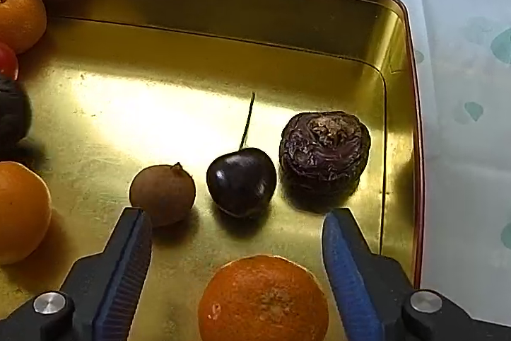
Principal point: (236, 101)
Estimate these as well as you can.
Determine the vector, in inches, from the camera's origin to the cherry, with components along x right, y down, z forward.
[0.1, 1.1, 6.4]
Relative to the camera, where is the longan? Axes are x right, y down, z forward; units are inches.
[-1.1, 1.3, 6.2]
